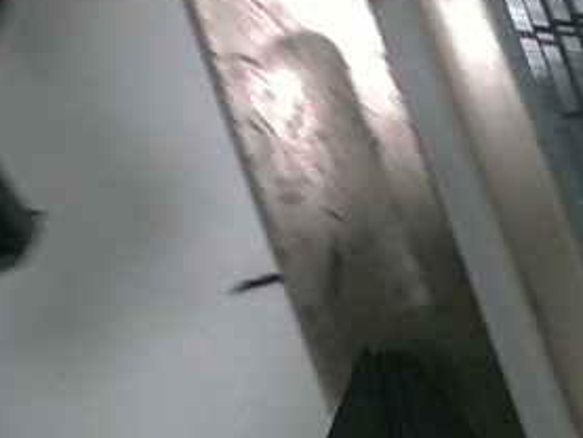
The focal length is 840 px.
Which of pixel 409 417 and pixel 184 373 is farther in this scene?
pixel 184 373

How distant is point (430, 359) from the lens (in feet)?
0.32

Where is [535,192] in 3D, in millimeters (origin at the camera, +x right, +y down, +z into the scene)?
(30, -3, 102)

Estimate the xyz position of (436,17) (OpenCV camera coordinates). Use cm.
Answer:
(1.8, -2.5, 10.2)

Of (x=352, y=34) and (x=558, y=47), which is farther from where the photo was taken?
(x=558, y=47)

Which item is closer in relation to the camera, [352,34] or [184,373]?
[352,34]

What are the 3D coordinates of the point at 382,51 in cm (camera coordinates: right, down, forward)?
(1.1, -2.0, 9.9)

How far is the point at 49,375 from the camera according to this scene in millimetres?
243

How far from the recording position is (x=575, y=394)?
0.329 feet

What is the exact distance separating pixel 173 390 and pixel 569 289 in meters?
0.18

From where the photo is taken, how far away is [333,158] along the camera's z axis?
0.10m

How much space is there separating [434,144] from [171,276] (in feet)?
0.56

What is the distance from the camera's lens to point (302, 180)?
9.9cm

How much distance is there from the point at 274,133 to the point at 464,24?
27mm

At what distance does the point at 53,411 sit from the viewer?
0.24 meters

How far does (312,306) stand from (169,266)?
6.67 inches

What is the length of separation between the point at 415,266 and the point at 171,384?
0.572ft

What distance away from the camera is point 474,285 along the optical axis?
106mm

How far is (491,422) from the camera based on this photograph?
0.10m

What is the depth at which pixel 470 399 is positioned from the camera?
97 mm
